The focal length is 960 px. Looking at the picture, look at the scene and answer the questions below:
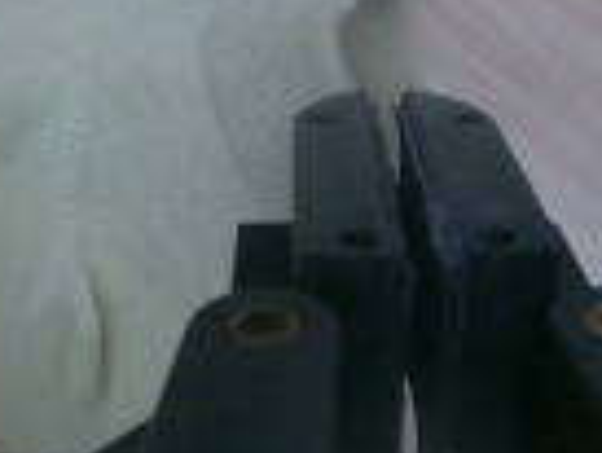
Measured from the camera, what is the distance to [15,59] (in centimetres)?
15.9

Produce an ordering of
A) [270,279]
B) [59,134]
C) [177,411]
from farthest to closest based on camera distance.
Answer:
[59,134] > [270,279] > [177,411]

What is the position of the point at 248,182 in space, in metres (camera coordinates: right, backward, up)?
(-0.008, -0.138, 0.007)

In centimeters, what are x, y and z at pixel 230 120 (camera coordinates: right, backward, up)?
(-1.1, -14.2, 1.6)

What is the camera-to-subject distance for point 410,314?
0.283 ft

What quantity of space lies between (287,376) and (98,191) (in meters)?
0.09

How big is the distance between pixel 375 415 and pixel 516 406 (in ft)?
0.04

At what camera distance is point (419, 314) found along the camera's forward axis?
8.4 centimetres

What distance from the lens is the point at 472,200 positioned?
81 millimetres

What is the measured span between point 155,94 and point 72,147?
1.6 centimetres

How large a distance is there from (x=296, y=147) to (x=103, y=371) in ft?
0.19

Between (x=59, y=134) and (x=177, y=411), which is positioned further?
(x=59, y=134)

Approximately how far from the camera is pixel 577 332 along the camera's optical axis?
0.07m

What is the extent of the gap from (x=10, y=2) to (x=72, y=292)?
56 mm

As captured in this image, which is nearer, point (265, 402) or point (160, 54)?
point (265, 402)

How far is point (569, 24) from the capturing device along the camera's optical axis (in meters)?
0.17

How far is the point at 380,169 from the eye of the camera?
0.09 meters

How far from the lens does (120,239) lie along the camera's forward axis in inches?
5.54

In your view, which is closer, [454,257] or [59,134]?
[454,257]

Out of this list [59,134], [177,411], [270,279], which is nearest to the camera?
[177,411]

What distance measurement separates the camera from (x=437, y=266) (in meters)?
0.08

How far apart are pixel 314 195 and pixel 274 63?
6.7 centimetres

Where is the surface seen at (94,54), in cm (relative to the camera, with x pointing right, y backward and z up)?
(-3.4, -15.7, 2.9)
